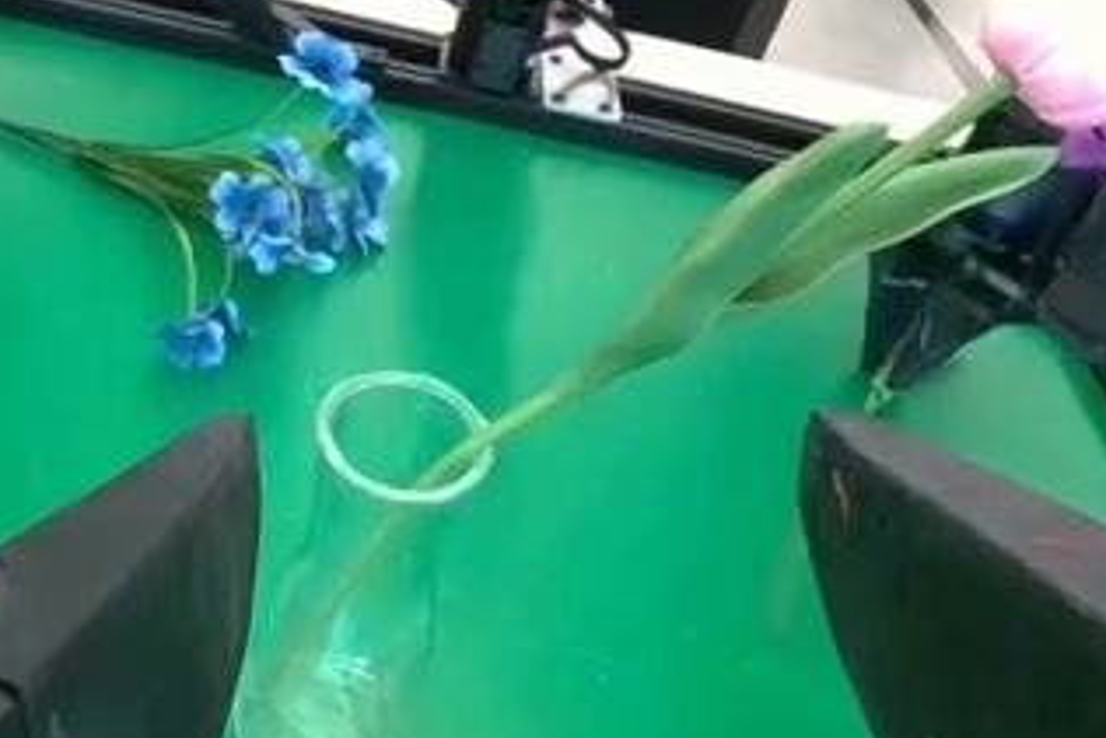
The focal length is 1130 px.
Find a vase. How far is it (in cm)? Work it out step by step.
Location: (341, 645)
Edge pixels: (292, 565), (433, 608)
Size in the image = √((433 - 292)² + (608 - 565)²) = 147 px
Actual size ≈ 4.3 cm
Distance from the camera = focal length · actual size / size in the image = 1130 · 4.3 / 147 = 33.1 cm
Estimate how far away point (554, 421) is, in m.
0.52
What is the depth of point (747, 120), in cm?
75.7
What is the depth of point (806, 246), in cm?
23.3
